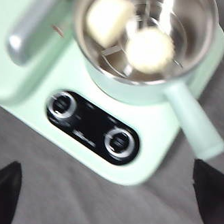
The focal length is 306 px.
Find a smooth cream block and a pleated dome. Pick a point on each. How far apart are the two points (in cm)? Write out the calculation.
Smooth cream block: at (109, 17), depth ≈ 34.9 cm
Pleated dome: at (150, 50), depth ≈ 34.1 cm
Gap across the image ≈ 5.9 cm
Depth gap = 34.9 - 34.1 = 0.8 cm
Total distance = √(gap across the image² + depth gap²) = √(5.9² + 0.8²) = 6.0 cm
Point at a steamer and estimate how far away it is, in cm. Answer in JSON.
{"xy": [145, 20], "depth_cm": 38.2}
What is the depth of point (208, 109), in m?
0.441
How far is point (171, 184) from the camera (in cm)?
41.2
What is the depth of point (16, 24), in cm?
35.5
